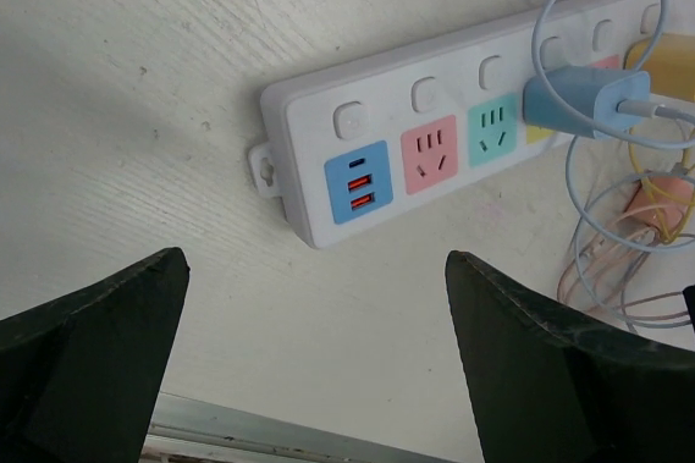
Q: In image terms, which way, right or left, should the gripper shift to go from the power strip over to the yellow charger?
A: right
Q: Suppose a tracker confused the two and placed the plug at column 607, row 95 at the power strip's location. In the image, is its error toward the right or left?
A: left
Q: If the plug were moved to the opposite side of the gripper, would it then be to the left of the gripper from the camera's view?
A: yes
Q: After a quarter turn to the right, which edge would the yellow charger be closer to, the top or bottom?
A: bottom
